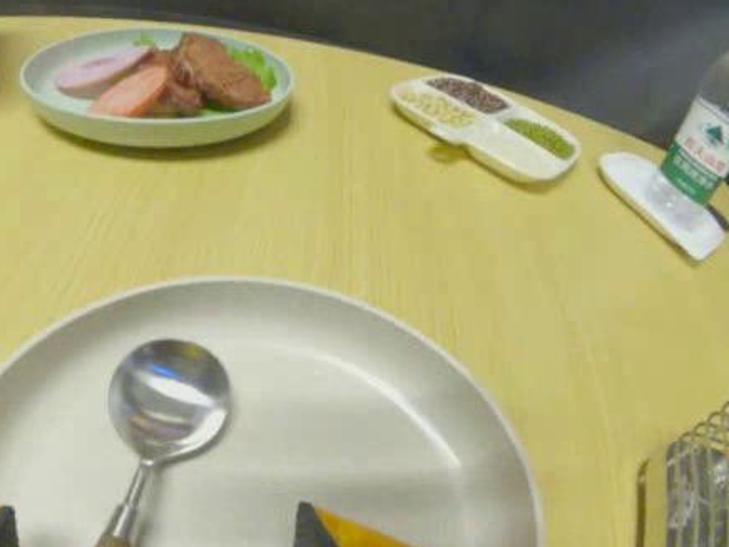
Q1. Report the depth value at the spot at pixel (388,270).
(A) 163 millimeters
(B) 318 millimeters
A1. (B)

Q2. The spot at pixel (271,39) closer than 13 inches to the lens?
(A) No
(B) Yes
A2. (A)

